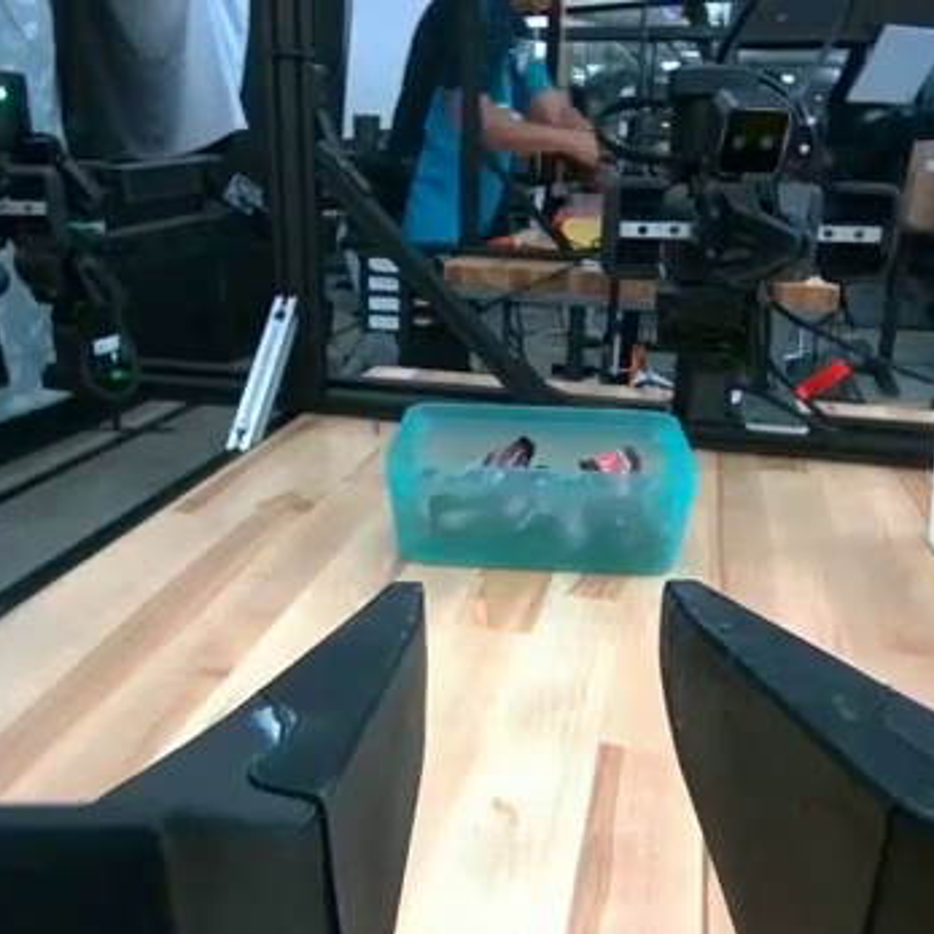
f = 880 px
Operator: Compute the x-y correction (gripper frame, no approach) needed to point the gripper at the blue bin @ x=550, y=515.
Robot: 2.7 cm right / 14.1 cm down
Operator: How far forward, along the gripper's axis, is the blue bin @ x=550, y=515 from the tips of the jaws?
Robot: approx. 37.0 cm
